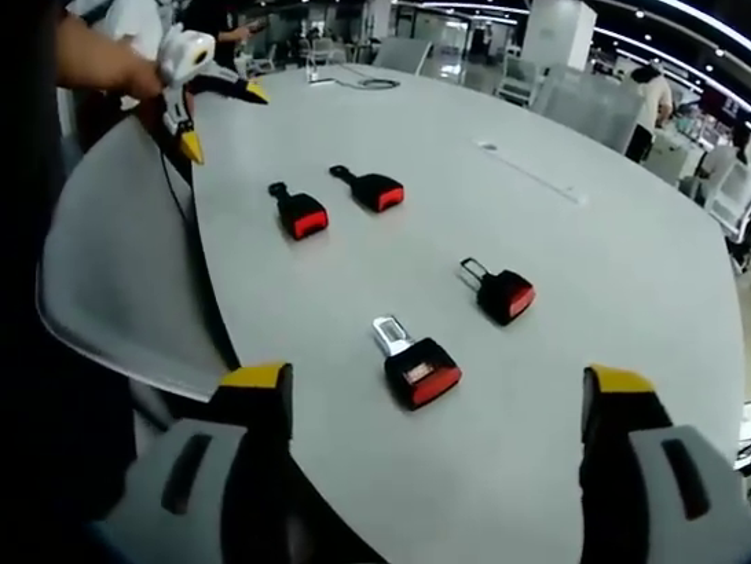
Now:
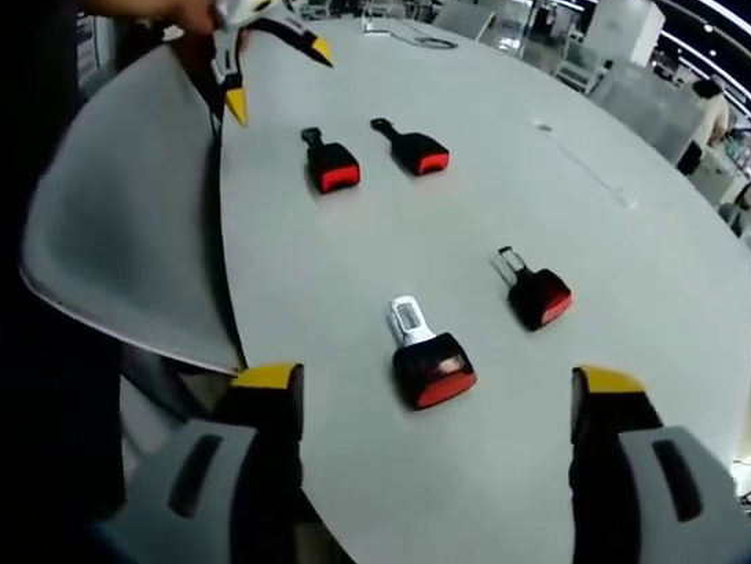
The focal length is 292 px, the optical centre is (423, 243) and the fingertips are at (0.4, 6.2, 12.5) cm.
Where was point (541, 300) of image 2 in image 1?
[506, 297]
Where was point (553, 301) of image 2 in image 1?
[517, 296]
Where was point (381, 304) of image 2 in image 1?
[364, 325]
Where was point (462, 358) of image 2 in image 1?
[446, 357]
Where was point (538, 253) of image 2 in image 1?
[499, 261]
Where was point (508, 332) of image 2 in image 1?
[481, 329]
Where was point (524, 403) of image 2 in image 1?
[510, 389]
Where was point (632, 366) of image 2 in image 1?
[619, 353]
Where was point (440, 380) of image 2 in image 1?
[430, 378]
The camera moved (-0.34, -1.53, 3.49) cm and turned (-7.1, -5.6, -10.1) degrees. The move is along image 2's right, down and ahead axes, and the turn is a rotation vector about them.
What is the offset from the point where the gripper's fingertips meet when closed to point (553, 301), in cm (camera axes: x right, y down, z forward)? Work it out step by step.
Match in image 1: (517, 296)
Lens distortion: too large to triangulate
Depth by eye ~ 23.1 cm
Right of the camera ~ 11.2 cm
Down from the camera ~ 5.1 cm
From the fingertips = (right, down, depth) - fingertips = (11.2, 5.1, 23.1) - (0.4, 6.2, 12.5) = (10.8, -1.1, 10.6) cm
Is that point where the fingertips would close? no
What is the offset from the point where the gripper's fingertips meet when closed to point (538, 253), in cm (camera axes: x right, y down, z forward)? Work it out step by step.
Match in image 1: (499, 261)
Lens distortion: too large to triangulate
Depth by eye ~ 30.6 cm
Right of the camera ~ 12.7 cm
Down from the camera ~ 1.2 cm
From the fingertips = (right, down, depth) - fingertips = (12.7, 1.2, 30.6) - (0.4, 6.2, 12.5) = (12.3, -5.0, 18.1) cm
Is that point where the fingertips would close? no
